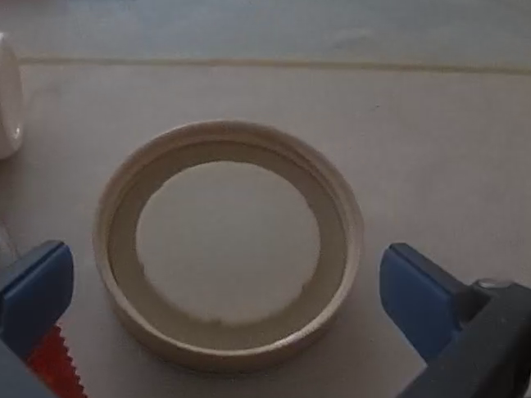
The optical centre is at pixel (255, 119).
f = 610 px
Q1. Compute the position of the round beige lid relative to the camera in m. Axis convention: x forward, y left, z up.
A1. (0.165, 0.001, -0.035)

